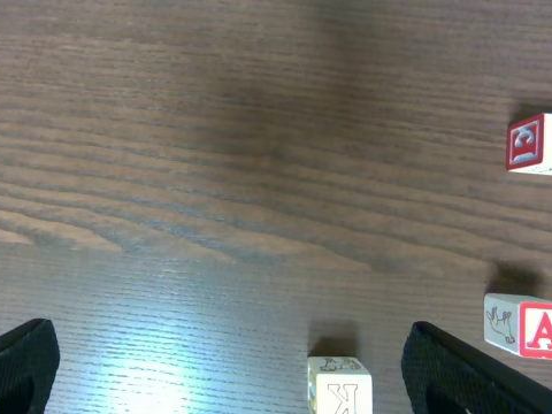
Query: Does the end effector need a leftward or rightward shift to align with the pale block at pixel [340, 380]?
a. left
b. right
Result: b
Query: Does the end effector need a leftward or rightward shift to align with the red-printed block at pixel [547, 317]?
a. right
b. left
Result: a
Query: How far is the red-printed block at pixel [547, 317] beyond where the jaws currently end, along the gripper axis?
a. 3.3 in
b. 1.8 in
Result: a
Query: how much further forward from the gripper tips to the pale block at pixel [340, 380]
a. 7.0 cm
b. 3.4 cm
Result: a
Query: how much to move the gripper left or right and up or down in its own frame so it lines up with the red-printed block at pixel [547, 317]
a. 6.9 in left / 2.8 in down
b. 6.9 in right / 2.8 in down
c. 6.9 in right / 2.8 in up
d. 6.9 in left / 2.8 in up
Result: b
